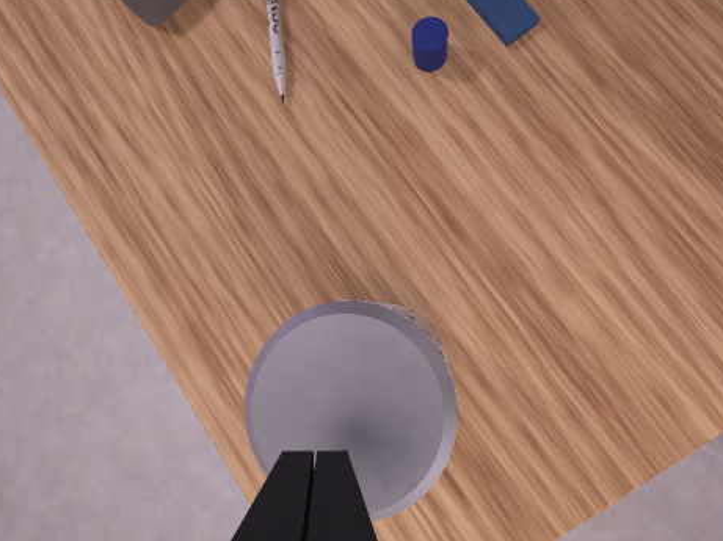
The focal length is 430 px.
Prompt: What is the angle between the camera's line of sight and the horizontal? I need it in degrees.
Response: Approx. 79°.

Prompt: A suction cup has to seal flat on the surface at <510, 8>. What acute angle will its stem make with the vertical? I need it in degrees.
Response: Approx. 0°.

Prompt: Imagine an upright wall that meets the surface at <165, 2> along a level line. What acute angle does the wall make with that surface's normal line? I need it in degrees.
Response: Approx. 90°.

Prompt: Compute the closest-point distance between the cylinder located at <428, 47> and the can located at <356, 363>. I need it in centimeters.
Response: Approx. 14 cm.

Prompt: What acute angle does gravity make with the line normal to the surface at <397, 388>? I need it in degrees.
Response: Approx. 0°.

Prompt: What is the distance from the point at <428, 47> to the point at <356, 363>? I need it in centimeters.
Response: Approx. 19 cm.

